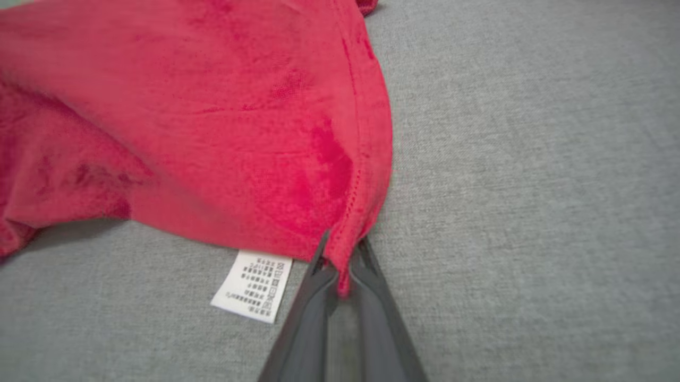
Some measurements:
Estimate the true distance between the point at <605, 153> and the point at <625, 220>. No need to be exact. Roughly 1 inch.
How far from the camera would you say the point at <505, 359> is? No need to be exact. Roughly 3 inches.
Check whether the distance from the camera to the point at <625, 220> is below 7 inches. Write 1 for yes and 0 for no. 1
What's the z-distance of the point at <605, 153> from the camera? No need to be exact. Roughly 4 inches.
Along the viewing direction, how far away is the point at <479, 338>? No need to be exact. Roughly 3 inches.
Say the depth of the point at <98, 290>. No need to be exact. Roughly 5 inches.
